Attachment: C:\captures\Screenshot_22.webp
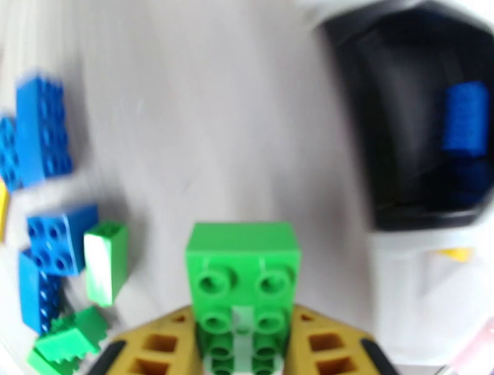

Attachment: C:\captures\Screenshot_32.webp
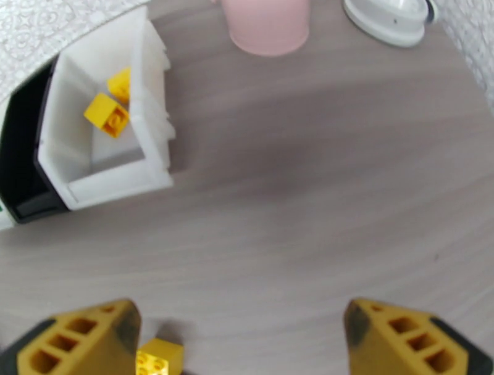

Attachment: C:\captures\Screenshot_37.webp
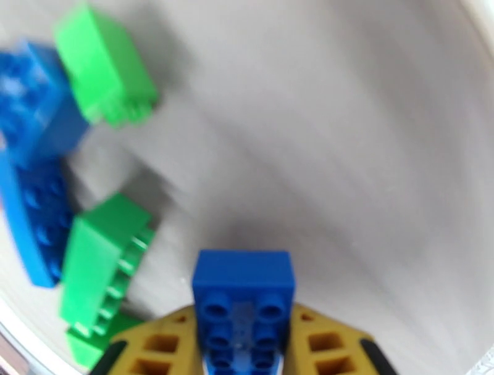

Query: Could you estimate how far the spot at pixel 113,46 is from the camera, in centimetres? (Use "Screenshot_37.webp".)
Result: 6.3 centimeters
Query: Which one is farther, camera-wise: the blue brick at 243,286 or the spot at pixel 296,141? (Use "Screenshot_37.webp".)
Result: The spot at pixel 296,141
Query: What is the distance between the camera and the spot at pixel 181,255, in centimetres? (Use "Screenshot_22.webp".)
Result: 14.9 centimeters
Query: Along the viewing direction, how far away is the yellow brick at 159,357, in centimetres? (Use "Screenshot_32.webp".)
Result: 16.9 centimeters
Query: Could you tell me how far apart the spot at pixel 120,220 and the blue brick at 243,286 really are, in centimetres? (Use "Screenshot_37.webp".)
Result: 4.9 centimeters
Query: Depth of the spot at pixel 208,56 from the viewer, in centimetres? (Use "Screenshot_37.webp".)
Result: 8.6 centimeters
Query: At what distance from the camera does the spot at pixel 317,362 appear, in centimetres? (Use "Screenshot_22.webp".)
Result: 5.6 centimeters
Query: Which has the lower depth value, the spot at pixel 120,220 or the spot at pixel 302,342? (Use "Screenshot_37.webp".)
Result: The spot at pixel 302,342
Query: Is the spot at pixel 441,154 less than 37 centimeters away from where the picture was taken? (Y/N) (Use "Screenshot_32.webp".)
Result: Y
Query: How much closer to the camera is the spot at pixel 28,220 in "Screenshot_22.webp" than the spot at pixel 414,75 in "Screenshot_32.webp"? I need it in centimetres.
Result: 12.3 centimeters
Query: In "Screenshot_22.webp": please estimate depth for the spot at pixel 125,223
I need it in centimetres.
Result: 14.2 centimeters
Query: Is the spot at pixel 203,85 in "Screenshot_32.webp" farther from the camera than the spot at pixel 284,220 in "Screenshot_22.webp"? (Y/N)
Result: Y
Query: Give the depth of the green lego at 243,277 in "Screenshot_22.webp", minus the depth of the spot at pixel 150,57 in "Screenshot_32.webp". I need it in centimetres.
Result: -14.0 centimeters
